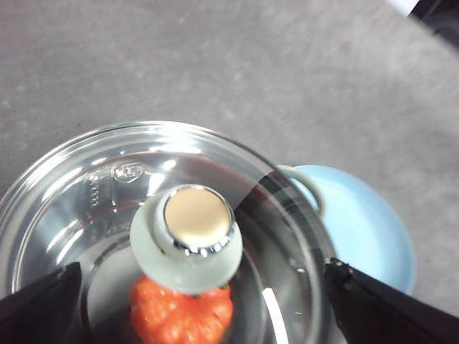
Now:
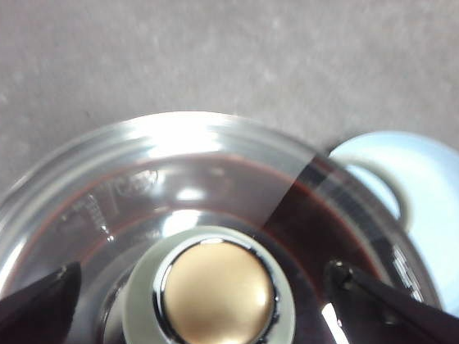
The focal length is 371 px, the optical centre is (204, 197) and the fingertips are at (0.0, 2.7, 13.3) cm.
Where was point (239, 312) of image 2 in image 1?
[209, 227]
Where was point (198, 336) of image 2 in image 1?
[184, 236]
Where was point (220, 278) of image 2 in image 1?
[199, 208]
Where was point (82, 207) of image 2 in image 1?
[88, 184]
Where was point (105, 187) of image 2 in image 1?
[106, 171]
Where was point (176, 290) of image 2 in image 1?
[171, 212]
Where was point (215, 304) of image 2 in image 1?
[194, 221]
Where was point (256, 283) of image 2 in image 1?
[220, 213]
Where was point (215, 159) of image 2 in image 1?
[191, 159]
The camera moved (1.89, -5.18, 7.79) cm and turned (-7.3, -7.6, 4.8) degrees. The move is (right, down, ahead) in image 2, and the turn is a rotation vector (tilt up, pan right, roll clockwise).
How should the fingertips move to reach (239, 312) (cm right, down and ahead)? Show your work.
In image 1: (209, 227)
Lens distortion: small
With the camera's turn undone = (209, 227) rotated by (7.3, 7.6, -4.8) degrees = (259, 177)
Disparity in y = 177 - 312 = -135 px
Pixels from centre = 177 - 197 = -20 px
Depth = (focal length * move down - pixels from centre * move ahead) / disparity = (371 * (-5.18) - (-20) * 7.79) / (-135) = (-1921.78 - (-155.8)) / (-135) = -1765.98 / (-135) = 13.1 cm
Right of the camera = (x - centre x) * depth / focal length = (239 - 204) * 13.1 / 371 = 1.2 cm
Down from the camera = (y - centre y) * depth / focal length = (312 - 197) * 13.1 / 371 = 4.1 cm
Offset = (right, down, depth) - fingertips = (1.2, 4.1, 13.1) - (0.0, 2.7, 13.3) = (1.2, 1.4, -0.2) cm
Between the fingers? maybe
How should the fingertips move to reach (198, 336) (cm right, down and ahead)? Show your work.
In image 1: (184, 236)
Lens distortion: small
With the camera's turn undone = (184, 236) rotated by (7.3, 7.6, -4.8) degrees = (235, 188)
Disparity in y = 188 - 336 = -148 px
Pixels from centre = 188 - 197 = -9 px
Depth = (focal length * move down - pixels from centre * move ahead) / disparity = (371 * (-5.18) - (-9) * 7.79) / (-148) = (-1921.78 - (-70.11)) / (-148) = -1851.67 / (-148) = 12.5 cm
Right of the camera = (x - centre x) * depth / focal length = (198 - 204) * 12.5 / 371 = -0.2 cm
Down from the camera = (y - centre y) * depth / focal length = (336 - 197) * 12.5 / 371 = 4.7 cm
Offset = (right, down, depth) - fingertips = (-0.2, 4.7, 12.5) - (0.0, 2.7, 13.3) = (-0.2, 2.0, -0.8) cm
Between the fingers? maybe
